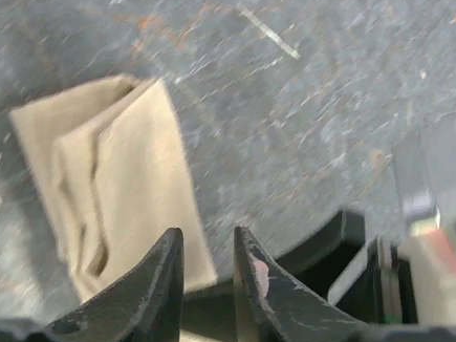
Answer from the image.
Q: hmm, the cloth seen at [99, 134]... left of my hand or right?
A: The answer is left.
Q: Determine if the end effector, advanced 2 inches along its pointing direction, would still be short of the cloth seen at [99, 134].
A: Yes
